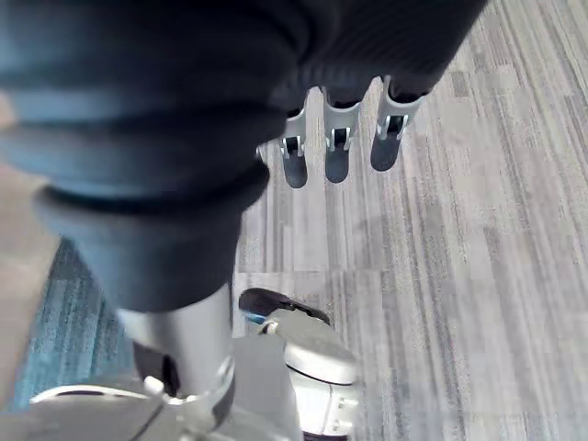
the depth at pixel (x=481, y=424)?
520mm
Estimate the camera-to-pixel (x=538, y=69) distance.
700mm
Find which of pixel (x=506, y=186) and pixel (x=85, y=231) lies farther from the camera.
Pixel (x=506, y=186)
